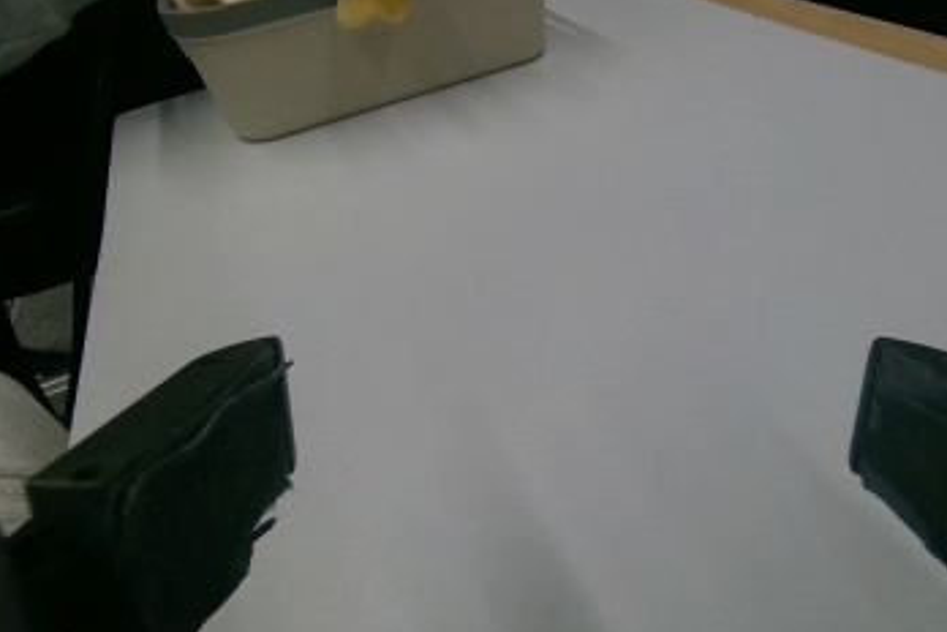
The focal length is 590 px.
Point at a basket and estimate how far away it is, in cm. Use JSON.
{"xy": [355, 66], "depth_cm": 40.1}
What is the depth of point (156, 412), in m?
0.064
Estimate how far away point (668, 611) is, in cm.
16.1
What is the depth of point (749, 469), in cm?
18.9
